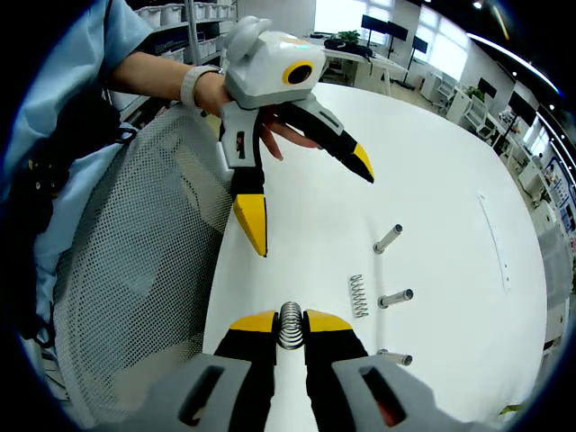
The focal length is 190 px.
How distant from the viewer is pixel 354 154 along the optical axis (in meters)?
0.19

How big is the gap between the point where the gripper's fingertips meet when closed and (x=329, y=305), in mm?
99

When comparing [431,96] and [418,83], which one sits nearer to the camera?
[431,96]

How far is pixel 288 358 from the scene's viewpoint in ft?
0.57

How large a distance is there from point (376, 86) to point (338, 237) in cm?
276.7

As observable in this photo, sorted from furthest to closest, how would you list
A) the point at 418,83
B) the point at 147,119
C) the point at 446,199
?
1. the point at 418,83
2. the point at 147,119
3. the point at 446,199

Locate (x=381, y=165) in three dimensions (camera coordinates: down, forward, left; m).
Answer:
(-0.114, 0.333, -0.177)

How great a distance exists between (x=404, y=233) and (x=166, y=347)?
367 millimetres

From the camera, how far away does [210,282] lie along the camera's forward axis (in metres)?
0.26

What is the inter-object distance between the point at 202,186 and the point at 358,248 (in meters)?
0.25

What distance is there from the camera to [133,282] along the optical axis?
5.80 inches

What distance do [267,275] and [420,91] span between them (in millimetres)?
4750

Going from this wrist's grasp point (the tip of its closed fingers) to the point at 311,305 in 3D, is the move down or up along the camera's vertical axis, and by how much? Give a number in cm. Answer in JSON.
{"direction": "down", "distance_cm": 3.5}

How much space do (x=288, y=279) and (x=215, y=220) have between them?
0.16 meters

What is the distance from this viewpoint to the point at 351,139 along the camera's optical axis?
19.6cm

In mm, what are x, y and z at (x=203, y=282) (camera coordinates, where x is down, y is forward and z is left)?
(87, 249, 129)

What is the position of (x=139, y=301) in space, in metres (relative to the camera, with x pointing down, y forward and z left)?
(0.087, 0.147, 0.168)

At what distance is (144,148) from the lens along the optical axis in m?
0.17

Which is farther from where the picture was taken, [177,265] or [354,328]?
[177,265]

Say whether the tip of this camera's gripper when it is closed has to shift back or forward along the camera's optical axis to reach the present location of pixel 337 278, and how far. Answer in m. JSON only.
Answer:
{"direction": "forward", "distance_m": 0.099}

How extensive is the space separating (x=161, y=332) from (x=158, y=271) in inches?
3.00

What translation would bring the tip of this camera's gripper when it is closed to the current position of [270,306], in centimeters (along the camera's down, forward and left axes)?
(3.6, 8.1, 2.9)

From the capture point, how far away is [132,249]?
0.513ft

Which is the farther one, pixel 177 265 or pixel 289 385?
pixel 177 265

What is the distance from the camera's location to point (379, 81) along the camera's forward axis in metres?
1.84

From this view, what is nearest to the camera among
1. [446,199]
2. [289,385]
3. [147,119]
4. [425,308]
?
[289,385]

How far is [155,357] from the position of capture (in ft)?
0.44
